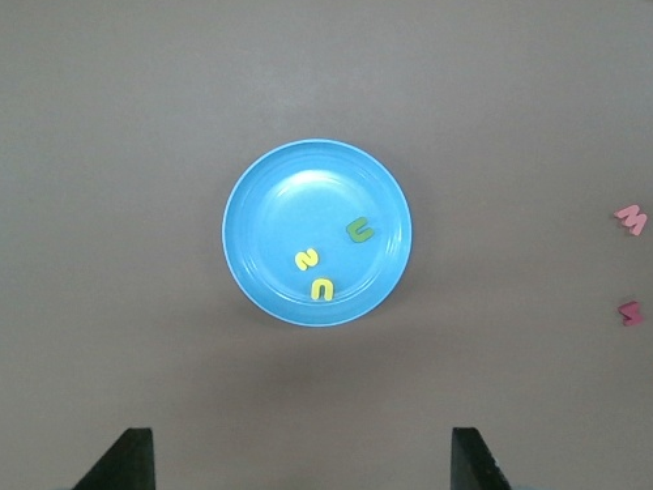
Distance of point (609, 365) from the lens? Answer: 22.9 in
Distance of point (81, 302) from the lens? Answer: 22.0 in
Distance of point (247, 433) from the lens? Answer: 22.9 in
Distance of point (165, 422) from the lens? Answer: 22.8 in
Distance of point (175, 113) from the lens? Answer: 21.1 in
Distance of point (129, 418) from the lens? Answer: 22.7 in
